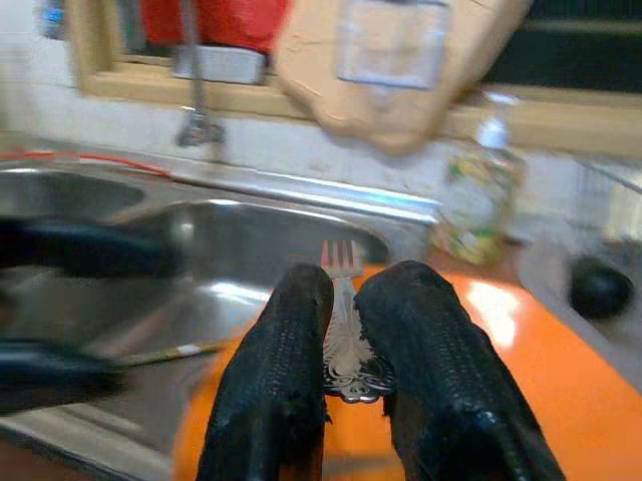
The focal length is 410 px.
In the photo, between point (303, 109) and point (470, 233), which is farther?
point (303, 109)

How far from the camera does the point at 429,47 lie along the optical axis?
1.596ft

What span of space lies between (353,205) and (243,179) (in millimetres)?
193

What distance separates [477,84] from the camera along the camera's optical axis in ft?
1.83

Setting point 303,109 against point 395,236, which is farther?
point 303,109

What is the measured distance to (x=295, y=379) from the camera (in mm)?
61

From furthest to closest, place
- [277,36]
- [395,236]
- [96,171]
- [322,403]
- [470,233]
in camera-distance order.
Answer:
1. [96,171]
2. [277,36]
3. [395,236]
4. [470,233]
5. [322,403]

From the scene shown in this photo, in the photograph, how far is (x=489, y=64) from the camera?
0.56 meters

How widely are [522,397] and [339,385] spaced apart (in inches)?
1.52

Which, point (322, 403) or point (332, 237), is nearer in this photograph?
point (322, 403)

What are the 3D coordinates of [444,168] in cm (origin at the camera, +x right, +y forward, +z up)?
(17.4, 56.1, 9.5)

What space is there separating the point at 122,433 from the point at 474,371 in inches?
8.73

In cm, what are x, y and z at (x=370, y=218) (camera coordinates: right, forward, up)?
(6.9, 55.1, 2.4)

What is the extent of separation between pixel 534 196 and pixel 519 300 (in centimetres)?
32.4

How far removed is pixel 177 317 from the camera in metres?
0.57

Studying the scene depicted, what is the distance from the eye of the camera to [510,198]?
0.43m

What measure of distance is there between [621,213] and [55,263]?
1.587 ft

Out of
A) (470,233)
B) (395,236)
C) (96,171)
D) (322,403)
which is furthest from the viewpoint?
(96,171)

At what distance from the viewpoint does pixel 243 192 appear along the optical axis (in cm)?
64.3

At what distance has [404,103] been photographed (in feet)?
1.76

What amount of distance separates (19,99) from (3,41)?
0.345 feet

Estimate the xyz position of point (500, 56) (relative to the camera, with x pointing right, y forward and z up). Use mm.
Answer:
(249, 553, 250)

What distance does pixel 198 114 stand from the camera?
619 mm
